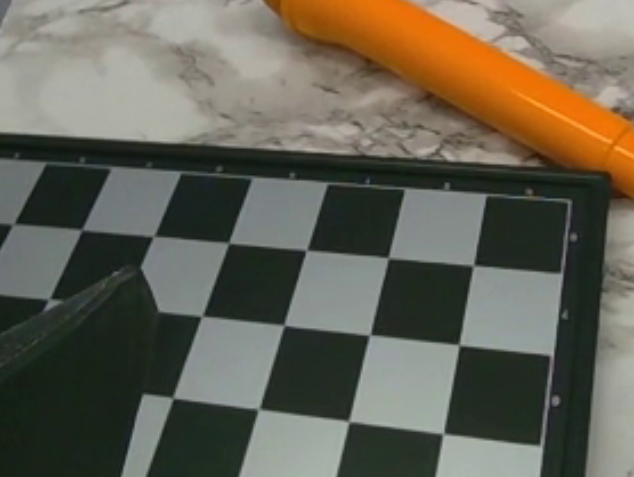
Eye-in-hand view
- How far away does the spot at pixel (231, 441) sit from the point where this was shot?
A. 0.344 m
B. 0.041 m
C. 0.169 m
D. 0.083 m
- A. 0.344 m
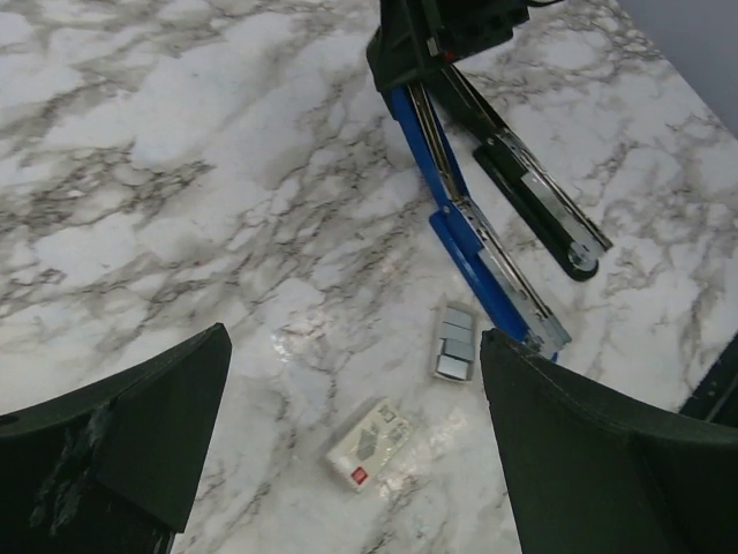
- How far away does the spot at pixel (600, 346) sit from the point where this was shot?
A. 0.793 m
B. 0.549 m
C. 1.145 m
D. 0.380 m
- D. 0.380 m
